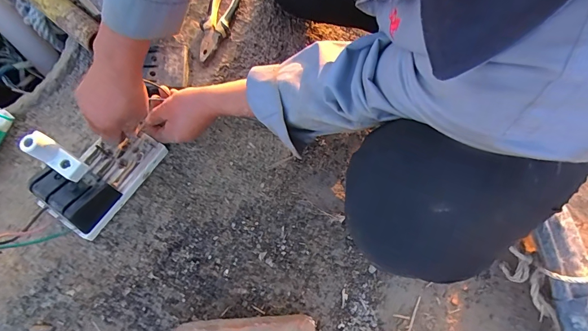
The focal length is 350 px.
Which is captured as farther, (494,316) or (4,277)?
(494,316)

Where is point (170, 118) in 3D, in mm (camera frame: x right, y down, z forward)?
(-185, -71, 520)

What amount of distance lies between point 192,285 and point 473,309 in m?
0.486

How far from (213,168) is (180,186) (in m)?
0.061

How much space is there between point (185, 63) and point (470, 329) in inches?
26.37

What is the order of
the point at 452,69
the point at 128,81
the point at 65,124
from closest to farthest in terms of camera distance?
the point at 452,69 → the point at 128,81 → the point at 65,124

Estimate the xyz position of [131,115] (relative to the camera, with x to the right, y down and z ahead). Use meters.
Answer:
(-0.223, -0.068, 0.474)

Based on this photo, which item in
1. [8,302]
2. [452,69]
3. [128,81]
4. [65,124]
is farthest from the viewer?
[65,124]

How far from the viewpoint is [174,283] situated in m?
0.548

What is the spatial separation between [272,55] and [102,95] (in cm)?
31.7

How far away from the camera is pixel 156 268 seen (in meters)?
0.547

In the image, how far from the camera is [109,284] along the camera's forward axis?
0.535 meters

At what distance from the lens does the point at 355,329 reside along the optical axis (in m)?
0.581

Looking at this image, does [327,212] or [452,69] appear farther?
[327,212]

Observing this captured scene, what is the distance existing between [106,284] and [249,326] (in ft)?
0.753

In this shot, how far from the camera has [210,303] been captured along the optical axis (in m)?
0.553

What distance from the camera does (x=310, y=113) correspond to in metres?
0.380

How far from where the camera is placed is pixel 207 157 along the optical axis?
57.8cm

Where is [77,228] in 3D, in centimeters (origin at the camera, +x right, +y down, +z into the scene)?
(-30.8, 8.9, 49.5)

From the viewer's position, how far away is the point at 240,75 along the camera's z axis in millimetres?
625

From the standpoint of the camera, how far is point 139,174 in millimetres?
533

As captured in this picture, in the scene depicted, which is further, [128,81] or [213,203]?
[213,203]

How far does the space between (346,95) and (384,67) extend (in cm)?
6.5
